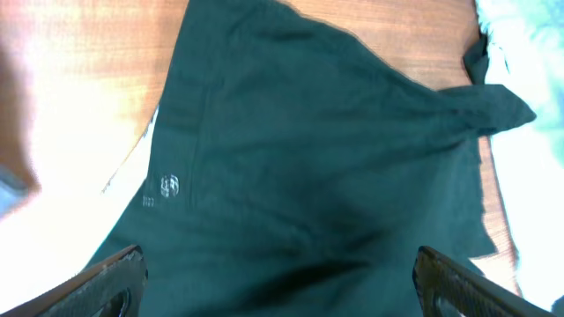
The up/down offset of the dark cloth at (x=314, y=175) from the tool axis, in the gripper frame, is 9 centimeters down.
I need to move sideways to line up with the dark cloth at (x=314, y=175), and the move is 4 centimeters right.
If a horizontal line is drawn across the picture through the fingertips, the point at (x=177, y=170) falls above it.
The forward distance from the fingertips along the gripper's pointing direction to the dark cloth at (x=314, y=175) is 21 centimeters.
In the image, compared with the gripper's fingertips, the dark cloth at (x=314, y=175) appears higher.
